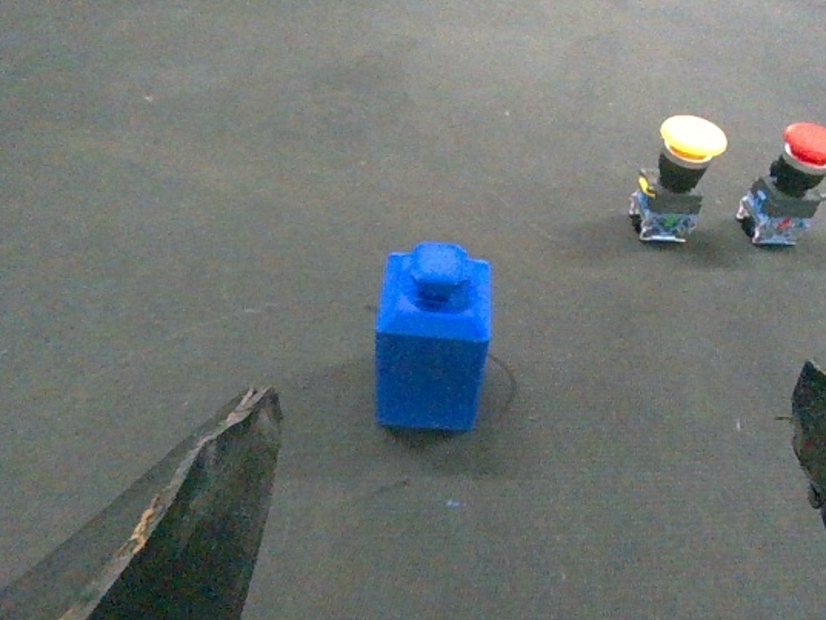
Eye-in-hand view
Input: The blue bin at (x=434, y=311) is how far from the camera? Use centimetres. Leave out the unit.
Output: 24.8
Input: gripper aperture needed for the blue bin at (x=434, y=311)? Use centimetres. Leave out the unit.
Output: 4.5
